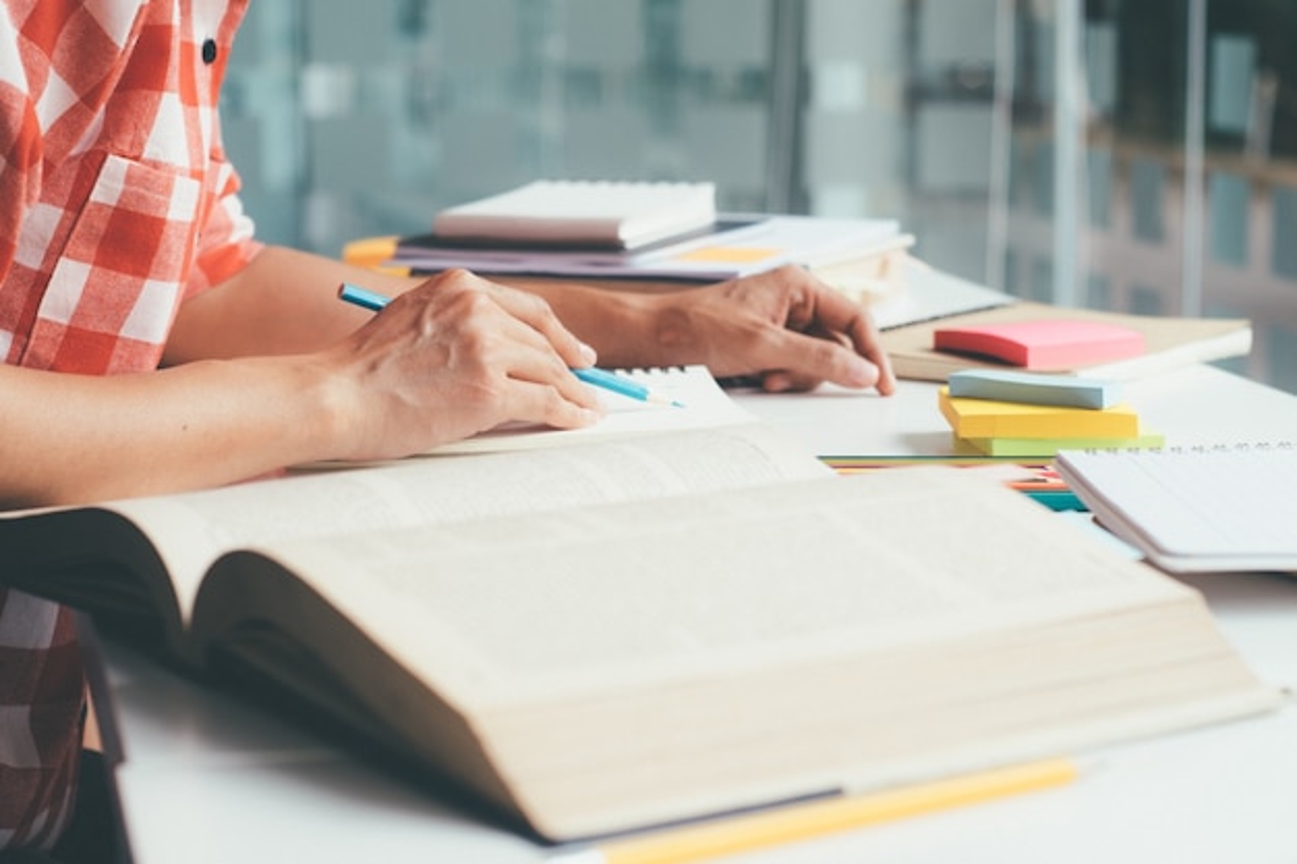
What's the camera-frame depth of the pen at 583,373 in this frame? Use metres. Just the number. 1.24
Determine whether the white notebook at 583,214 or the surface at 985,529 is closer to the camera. surface at 985,529
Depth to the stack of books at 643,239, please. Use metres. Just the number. 1.54
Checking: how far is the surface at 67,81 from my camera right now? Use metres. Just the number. 1.21
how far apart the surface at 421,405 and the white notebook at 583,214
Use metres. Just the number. 0.40
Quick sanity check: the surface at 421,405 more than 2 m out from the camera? no
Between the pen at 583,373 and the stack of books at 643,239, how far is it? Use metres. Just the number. 0.31
